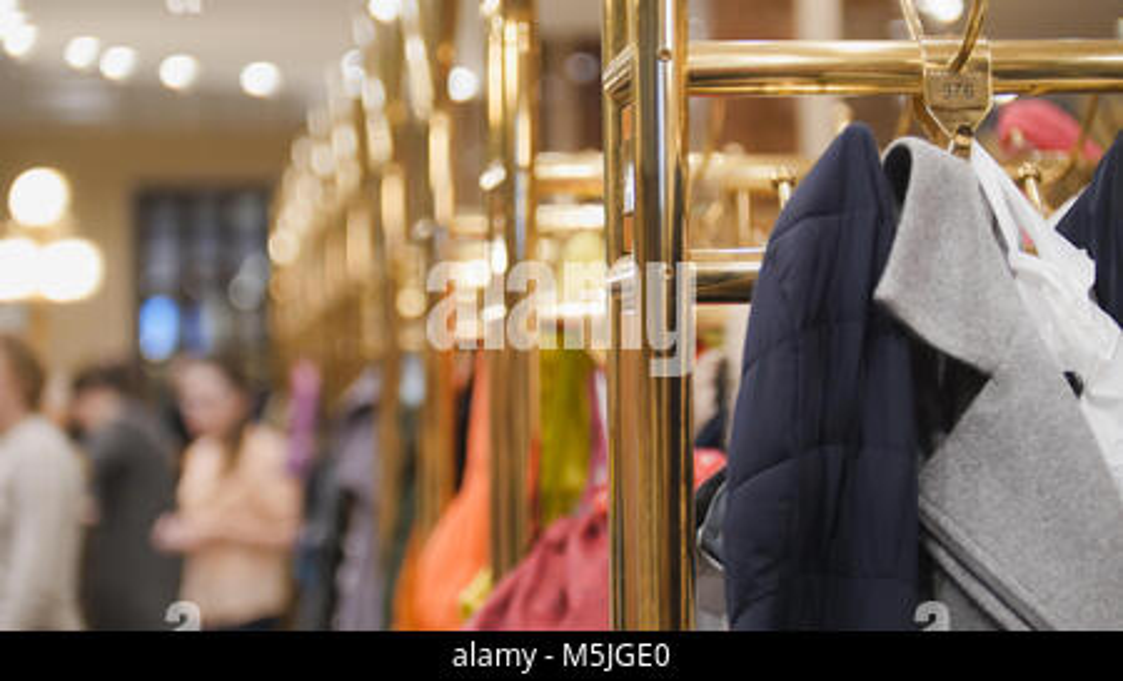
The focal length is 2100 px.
The camera sees the pink garment located at (567, 572) at a depth of 2.49 m.
